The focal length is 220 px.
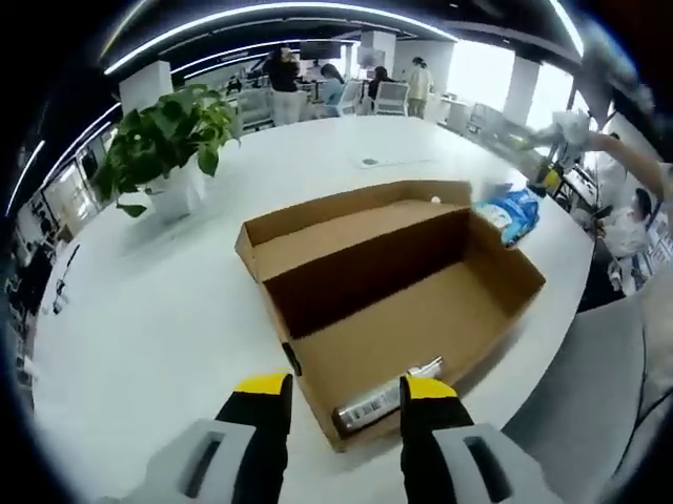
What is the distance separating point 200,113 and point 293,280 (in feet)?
1.359

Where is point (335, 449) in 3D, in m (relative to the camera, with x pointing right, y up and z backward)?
(-0.007, -0.116, -0.112)

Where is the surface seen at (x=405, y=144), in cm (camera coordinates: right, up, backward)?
(20.3, 44.9, -65.3)

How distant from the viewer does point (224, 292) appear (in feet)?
0.932

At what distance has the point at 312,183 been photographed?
0.460 m

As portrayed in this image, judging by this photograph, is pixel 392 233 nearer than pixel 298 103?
Yes

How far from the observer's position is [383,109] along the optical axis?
2.371m

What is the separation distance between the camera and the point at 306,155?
563 mm

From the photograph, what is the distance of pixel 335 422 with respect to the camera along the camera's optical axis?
17.8cm

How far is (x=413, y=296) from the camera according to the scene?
283 millimetres

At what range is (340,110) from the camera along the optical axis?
206.4 centimetres

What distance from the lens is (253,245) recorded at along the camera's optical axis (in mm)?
310

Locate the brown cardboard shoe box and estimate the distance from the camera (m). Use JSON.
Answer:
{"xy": [421, 305], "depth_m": 0.275}

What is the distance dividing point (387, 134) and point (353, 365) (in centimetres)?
81.0

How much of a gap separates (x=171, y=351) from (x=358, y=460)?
0.272 meters

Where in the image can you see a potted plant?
[174,142]

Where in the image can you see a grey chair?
(599,399)

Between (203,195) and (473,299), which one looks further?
(203,195)

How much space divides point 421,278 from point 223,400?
0.990 feet

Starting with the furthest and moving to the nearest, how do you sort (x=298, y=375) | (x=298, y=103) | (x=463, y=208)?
(x=298, y=103)
(x=463, y=208)
(x=298, y=375)
